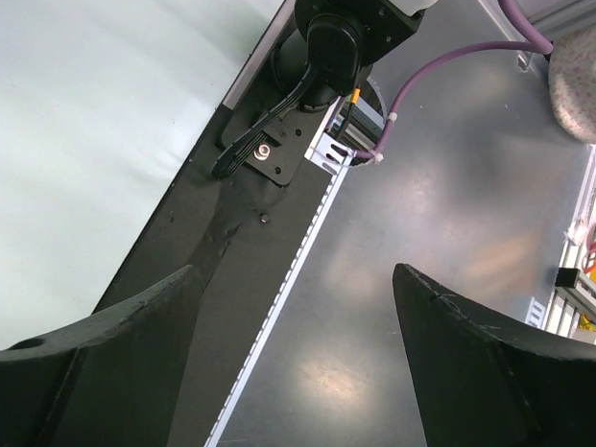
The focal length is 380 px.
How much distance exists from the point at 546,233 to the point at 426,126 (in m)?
0.260

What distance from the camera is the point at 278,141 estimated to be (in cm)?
31.2

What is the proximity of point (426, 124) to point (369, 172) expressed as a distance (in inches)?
3.96

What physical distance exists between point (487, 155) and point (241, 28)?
1.066 feet

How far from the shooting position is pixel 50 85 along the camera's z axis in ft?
0.823

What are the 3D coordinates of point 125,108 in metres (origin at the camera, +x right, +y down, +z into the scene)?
(-0.125, -0.083, 0.272)

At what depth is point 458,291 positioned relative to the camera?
1.395ft

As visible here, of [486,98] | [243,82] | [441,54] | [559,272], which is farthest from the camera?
[559,272]

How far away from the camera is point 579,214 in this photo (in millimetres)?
559

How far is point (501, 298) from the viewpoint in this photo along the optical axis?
1.516ft

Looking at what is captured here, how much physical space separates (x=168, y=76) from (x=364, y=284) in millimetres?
248

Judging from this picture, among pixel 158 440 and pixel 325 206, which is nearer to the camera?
pixel 158 440

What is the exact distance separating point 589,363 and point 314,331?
297 millimetres

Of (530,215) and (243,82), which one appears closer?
(243,82)

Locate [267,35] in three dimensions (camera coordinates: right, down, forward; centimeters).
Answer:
(-2.7, -16.3, 32.5)

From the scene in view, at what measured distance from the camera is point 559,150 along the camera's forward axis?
539 millimetres

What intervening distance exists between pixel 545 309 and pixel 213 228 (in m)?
0.474

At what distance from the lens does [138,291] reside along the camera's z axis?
0.269m

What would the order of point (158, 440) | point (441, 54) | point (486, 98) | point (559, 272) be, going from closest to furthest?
point (158, 440), point (441, 54), point (486, 98), point (559, 272)

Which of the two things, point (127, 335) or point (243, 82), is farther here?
point (243, 82)

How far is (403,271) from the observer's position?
0.138 m

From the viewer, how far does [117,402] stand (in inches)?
3.22

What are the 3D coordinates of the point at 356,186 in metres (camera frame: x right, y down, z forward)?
(0.056, -0.036, 0.363)
